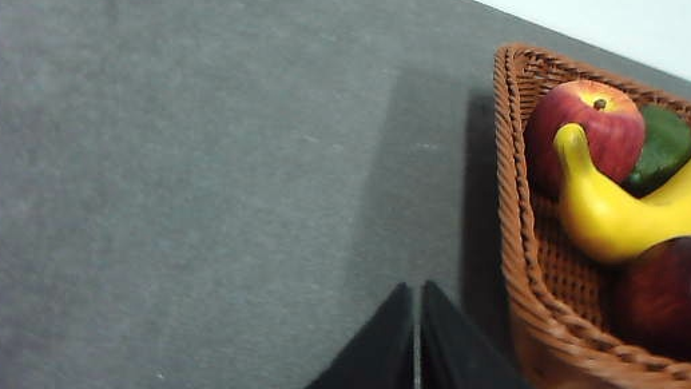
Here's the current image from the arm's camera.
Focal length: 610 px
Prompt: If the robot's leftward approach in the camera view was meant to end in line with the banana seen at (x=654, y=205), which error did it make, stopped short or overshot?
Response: overshot

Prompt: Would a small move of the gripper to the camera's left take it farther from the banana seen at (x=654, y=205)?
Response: yes

